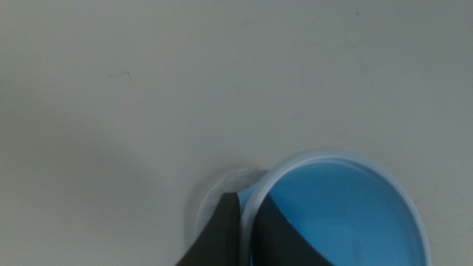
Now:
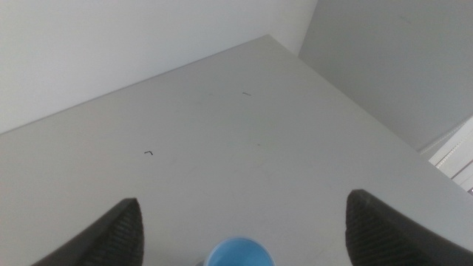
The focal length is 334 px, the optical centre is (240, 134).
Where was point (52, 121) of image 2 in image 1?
out of view
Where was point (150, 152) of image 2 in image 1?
out of view
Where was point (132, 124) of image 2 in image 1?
out of view
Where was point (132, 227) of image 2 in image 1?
on the gripper
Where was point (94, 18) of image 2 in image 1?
out of view
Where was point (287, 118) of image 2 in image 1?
out of view
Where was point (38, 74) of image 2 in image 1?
out of view
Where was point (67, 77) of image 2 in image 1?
out of view
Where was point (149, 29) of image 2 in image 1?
out of view
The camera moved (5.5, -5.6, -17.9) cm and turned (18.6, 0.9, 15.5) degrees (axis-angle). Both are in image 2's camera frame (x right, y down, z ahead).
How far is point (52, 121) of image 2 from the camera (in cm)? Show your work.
Match in image 1: out of view, so can't triangulate
Depth ≈ 50.7 cm
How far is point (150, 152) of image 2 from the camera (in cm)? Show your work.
Match in image 1: out of view, so can't triangulate
Depth ≈ 50.1 cm
